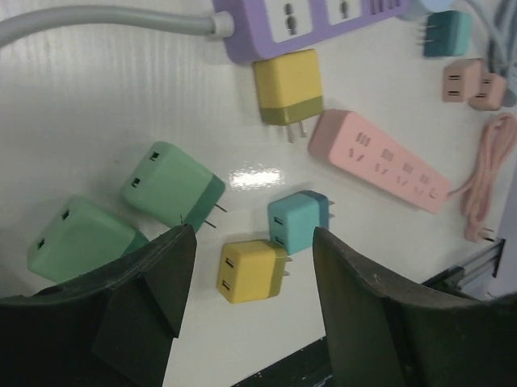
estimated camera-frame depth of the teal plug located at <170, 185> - 17.5 cm
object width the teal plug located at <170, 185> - 5.0 cm
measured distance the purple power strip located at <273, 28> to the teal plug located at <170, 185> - 10.9 cm
